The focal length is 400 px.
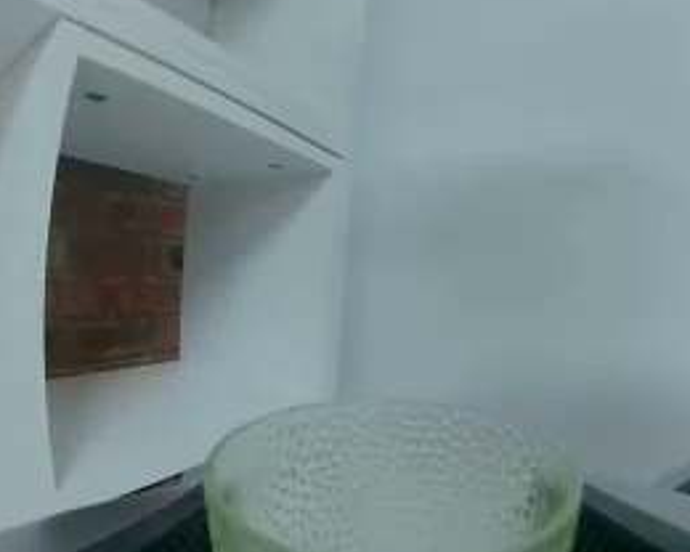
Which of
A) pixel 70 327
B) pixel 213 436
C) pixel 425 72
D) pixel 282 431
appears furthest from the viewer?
pixel 425 72

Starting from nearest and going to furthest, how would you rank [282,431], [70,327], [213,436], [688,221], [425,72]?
[282,431] → [213,436] → [688,221] → [70,327] → [425,72]

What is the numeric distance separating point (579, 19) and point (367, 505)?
602mm

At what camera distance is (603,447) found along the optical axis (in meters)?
0.397

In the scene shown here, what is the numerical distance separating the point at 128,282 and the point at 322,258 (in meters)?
0.312

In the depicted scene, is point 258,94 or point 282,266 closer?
point 258,94

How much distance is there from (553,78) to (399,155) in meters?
0.228

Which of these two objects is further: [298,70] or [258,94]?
[298,70]

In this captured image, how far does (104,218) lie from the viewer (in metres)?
0.494

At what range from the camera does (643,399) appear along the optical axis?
0.382m

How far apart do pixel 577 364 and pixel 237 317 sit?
40.2cm

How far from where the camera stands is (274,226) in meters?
0.429

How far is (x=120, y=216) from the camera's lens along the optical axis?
515 millimetres

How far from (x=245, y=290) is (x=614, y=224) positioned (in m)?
0.436

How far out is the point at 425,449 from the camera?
0.343 feet

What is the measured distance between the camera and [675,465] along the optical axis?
0.355m

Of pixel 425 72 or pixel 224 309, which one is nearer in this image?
pixel 224 309

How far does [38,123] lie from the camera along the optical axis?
0.169 meters

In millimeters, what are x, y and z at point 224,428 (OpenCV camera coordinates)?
(-96, 119, 298)

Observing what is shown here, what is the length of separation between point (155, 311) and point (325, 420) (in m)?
0.541

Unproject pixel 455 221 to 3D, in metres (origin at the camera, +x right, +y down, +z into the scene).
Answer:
(0.140, -0.071, 0.497)

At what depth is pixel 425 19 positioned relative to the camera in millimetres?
527

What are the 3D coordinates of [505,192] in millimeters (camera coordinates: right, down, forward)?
(198, -106, 469)
